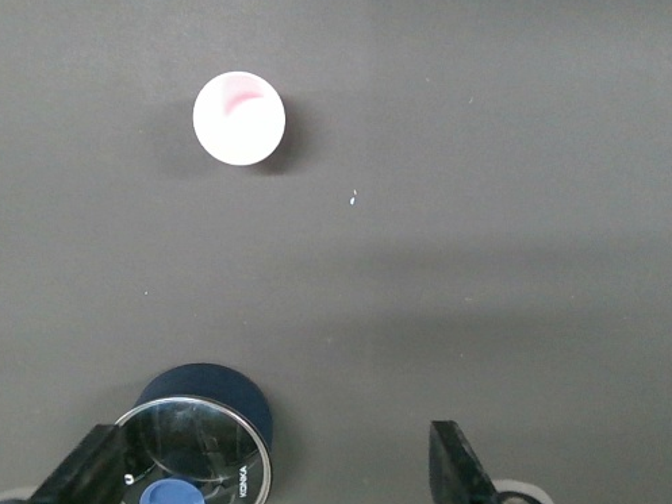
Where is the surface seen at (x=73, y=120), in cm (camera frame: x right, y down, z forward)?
(-25.8, -12.9, 50.2)

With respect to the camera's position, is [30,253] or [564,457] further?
[564,457]

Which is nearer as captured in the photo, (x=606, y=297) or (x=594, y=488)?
(x=606, y=297)

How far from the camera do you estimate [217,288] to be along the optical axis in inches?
21.66

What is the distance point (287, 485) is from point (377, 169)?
382mm

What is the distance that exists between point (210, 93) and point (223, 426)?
12.24 inches

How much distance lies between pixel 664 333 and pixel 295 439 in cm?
42.5

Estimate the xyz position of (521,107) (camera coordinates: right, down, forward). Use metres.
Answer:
(0.180, -0.141, 0.519)

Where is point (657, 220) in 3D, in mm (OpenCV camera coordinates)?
(331, -32, 552)

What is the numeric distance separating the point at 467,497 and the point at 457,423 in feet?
1.693

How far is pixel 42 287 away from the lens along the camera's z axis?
54.1 cm

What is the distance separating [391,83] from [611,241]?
0.282 metres

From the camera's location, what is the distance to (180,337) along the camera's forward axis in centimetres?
56.2

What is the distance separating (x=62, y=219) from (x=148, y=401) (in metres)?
0.206

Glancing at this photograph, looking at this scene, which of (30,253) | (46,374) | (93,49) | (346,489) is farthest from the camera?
(346,489)

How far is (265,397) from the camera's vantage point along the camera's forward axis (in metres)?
0.583

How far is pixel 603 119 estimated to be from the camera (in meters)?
0.524

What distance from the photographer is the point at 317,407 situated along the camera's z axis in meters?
0.589

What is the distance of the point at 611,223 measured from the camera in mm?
551

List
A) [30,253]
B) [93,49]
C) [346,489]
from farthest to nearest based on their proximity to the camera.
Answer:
[346,489], [30,253], [93,49]

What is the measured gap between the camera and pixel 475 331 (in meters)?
0.574

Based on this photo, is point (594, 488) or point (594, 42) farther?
point (594, 488)

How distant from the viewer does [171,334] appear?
0.560 meters
